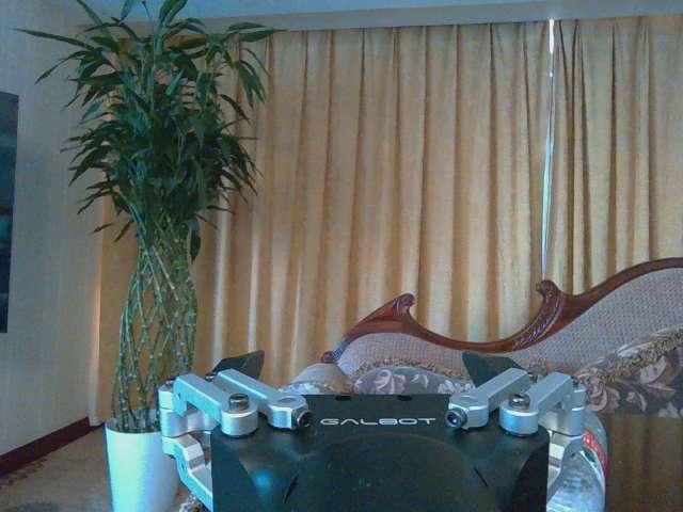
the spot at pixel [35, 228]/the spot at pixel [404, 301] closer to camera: the spot at pixel [404, 301]
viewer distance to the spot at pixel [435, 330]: 7.1 feet
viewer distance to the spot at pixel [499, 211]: 7.1 feet
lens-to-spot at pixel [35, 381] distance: 6.7 feet
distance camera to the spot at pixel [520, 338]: 5.4 feet
